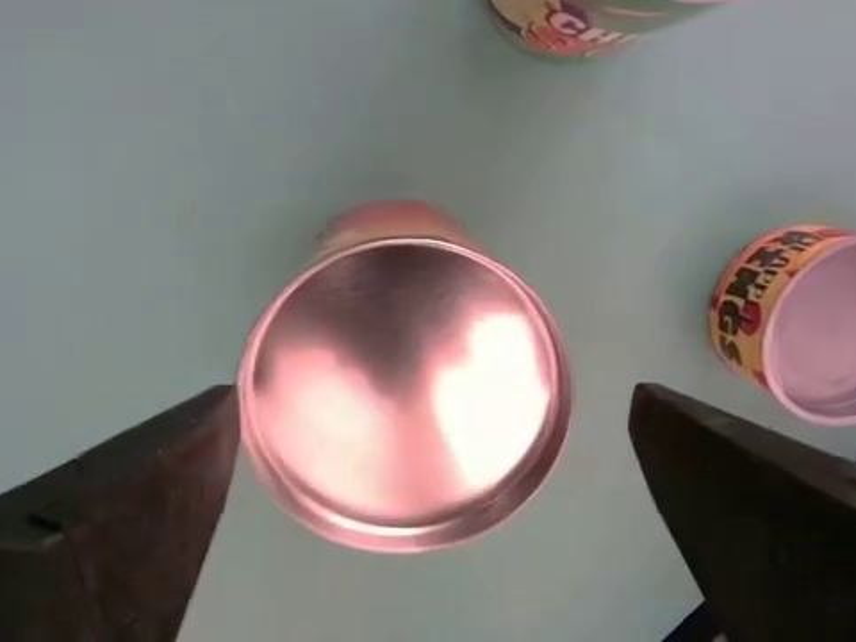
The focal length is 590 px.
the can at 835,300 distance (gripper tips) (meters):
0.163
